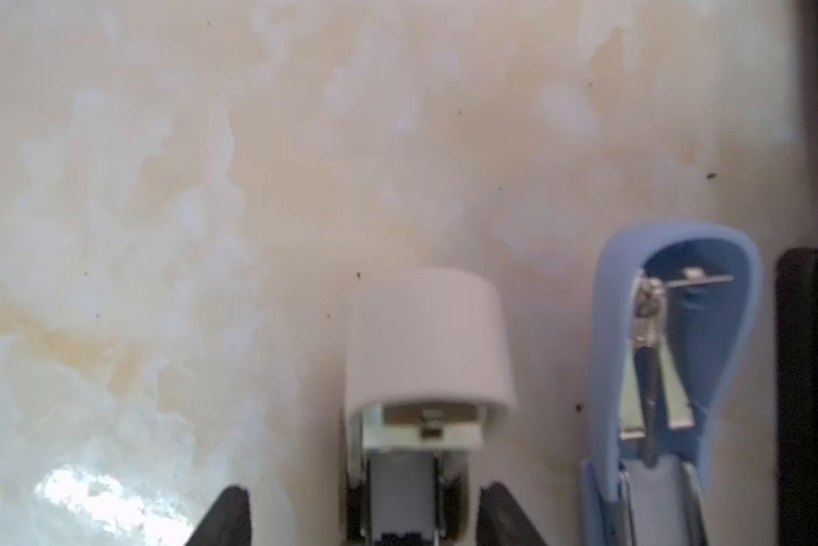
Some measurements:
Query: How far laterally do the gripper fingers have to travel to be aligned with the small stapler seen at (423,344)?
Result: right: 0.008 metres
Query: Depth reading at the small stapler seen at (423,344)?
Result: approx. 0.060 metres
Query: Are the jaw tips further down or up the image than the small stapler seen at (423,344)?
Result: down
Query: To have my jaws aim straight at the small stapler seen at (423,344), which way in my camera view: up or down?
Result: up
